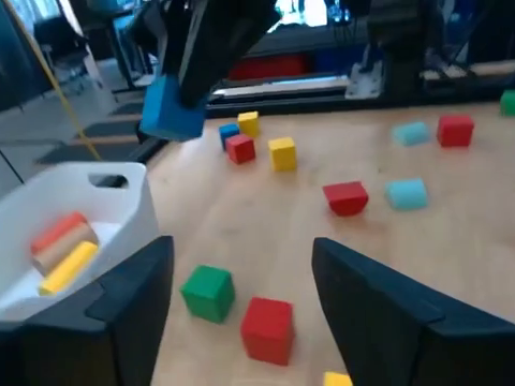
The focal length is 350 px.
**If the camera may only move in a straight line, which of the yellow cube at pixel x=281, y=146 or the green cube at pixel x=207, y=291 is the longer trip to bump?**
the yellow cube

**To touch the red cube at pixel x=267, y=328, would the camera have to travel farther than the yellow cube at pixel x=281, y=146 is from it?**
no

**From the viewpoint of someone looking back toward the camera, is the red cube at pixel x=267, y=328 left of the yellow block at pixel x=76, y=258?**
yes

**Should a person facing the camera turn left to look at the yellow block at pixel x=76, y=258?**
no

